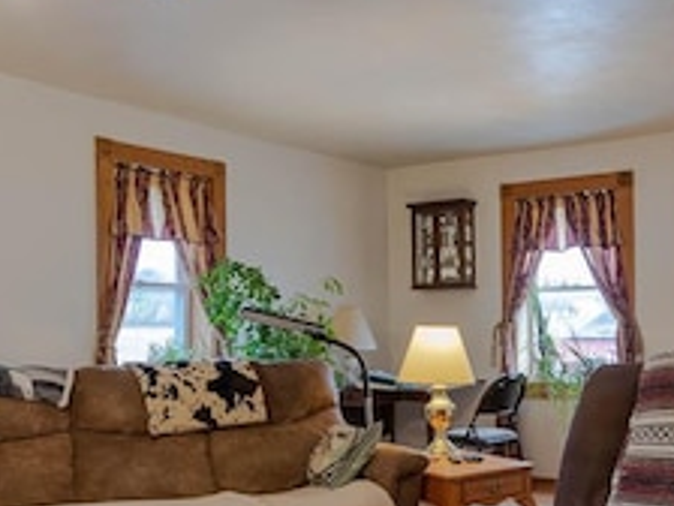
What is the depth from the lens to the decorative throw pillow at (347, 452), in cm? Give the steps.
Opposite edges: (309, 456), (372, 456)
Physical size across the line of sight: about 27.7 cm
Apparent size = 372 - 309 = 63 px
Focal length: about 910 px
Distance from the camera = focal length * physical size / apparent size = 910 * 27.7 / 63 = 400.1 cm
